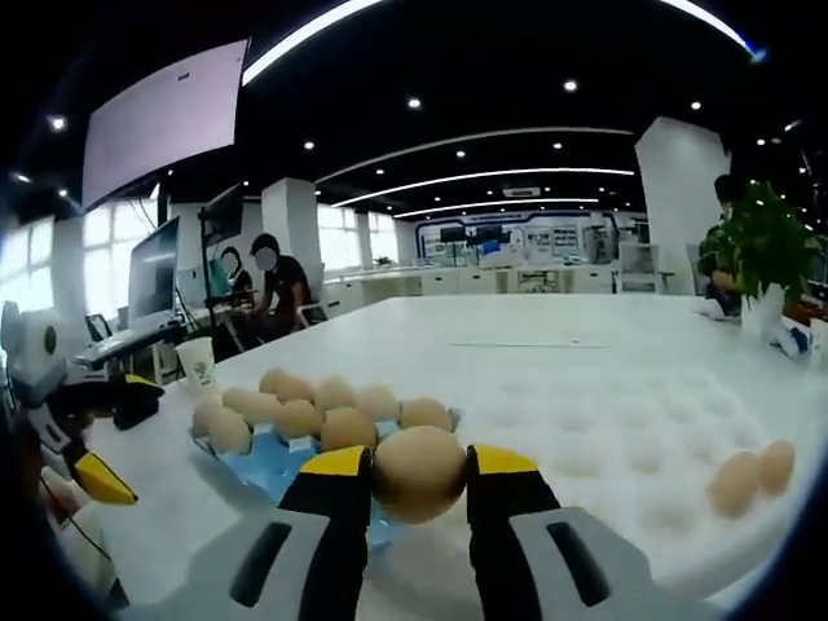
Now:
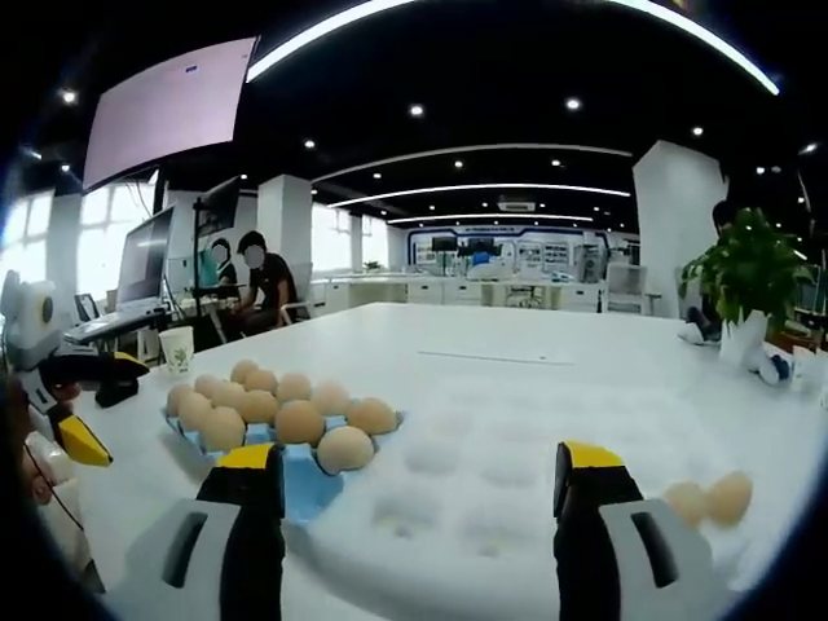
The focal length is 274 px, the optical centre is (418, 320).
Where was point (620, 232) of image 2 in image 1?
[626, 211]
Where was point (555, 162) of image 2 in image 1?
[557, 145]
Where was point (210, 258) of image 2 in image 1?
[219, 266]
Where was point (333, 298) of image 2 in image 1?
[346, 296]
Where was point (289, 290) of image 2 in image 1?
[303, 291]
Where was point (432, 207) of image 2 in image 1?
[438, 199]
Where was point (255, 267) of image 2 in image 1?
[269, 269]
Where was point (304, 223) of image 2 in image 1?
[311, 224]
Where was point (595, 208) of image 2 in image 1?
[601, 189]
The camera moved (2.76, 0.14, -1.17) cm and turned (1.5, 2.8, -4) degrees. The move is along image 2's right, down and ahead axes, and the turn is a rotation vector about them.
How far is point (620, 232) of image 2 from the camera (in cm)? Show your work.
Same point in image 1: (626, 211)
Lens distortion: too large to triangulate
Estimated depth ≈ 465.9 cm
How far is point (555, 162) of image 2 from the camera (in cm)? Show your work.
Same point in image 1: (557, 145)
Lens distortion: too large to triangulate
Estimated depth ≈ 356.2 cm
